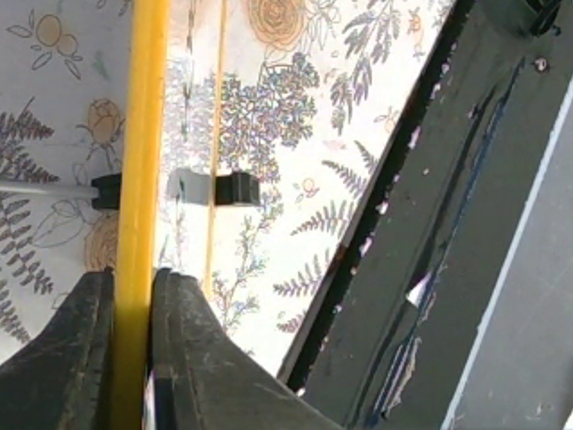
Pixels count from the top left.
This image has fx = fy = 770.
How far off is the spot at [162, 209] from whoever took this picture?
13.1 centimetres or so.
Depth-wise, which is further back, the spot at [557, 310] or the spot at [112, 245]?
The farther one is the spot at [557, 310].
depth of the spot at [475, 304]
The camera is 51.7 centimetres from the spot at [475, 304].
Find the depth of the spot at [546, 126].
Looks like 56.7 centimetres.
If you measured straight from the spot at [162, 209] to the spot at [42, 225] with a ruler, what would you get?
About 18.8 centimetres, straight-line.
